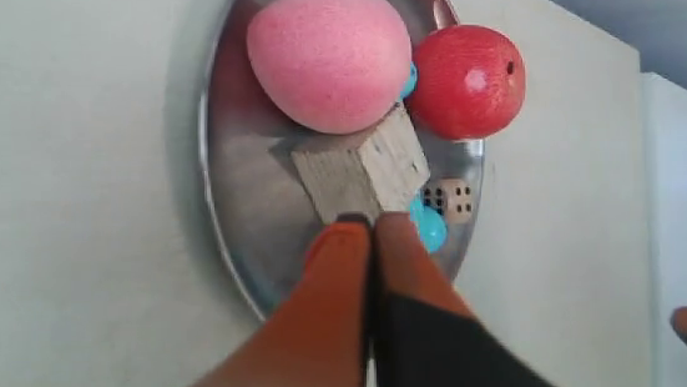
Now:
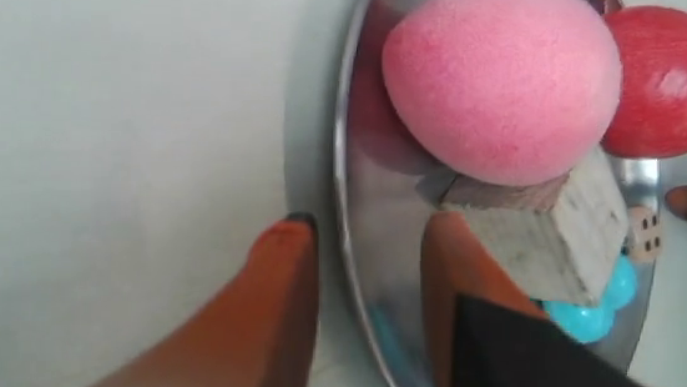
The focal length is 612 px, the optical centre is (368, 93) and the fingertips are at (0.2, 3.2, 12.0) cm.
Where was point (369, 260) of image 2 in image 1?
[229, 197]
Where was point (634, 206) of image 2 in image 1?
[451, 177]
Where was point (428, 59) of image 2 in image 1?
[274, 33]
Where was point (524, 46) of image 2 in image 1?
[335, 26]
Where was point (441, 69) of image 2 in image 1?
[282, 40]
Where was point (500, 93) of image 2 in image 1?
[318, 57]
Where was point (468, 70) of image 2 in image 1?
[298, 41]
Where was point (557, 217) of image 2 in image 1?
[362, 155]
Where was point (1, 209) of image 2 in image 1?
out of view
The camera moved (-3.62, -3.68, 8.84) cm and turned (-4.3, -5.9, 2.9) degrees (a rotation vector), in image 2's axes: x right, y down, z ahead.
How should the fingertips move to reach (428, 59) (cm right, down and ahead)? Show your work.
Same point in image 1: (274, 33)
Lens distortion: small
Without the rotation = (274, 33) rotated by (4.3, 5.9, -2.9) degrees = (333, -10)
Parallax in x = 333 - 428 = -95 px
Pixels from centre = 333 - 368 = -35 px
Depth = (focal length × move right - pixels from centre × move ahead) / parallax = (612 × (-3.62) - (-35) × 8.84) / (-95) = (-2215.44 - (-309.4)) / (-95) = -1906.04 / (-95) = 20.1 cm
Right of the camera = (x - centre x) × depth / focal length = (428 - 368) × 20.1 / 612 = 2.0 cm
Down from the camera = (y - centre y) × depth / focal length = (59 - 93) × 20.1 / 612 = -1.1 cm
Offset = (right, down, depth) - fingertips = (2.0, -1.1, 20.1) - (0.2, 3.2, 12.0) = (1.8, -4.3, 8.1) cm
Between the fingers? no
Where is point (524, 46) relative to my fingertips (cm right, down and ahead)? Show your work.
Same point in image 1: (335, 26)
Lens distortion: small
Without the rotation = (335, 26) rotated by (4.3, 5.9, -2.9) degrees = (394, -21)
Parallax in x = 394 - 524 = -130 px
Pixels from centre = 394 - 368 = 26 px
Depth = (focal length × move right - pixels from centre × move ahead) / parallax = (612 × (-3.62) - 26 × 8.84) / (-130) = (-2215.44 - 229.84) / (-130) = -2445.28 / (-130) = 18.8 cm
Right of the camera = (x - centre x) × depth / focal length = (524 - 368) × 18.8 / 612 = 4.8 cm
Down from the camera = (y - centre y) × depth / focal length = (46 - 93) × 18.8 / 612 = -1.4 cm
Offset = (right, down, depth) - fingertips = (4.8, -1.4, 18.8) - (0.2, 3.2, 12.0) = (4.6, -4.6, 6.8) cm
Between the fingers? no
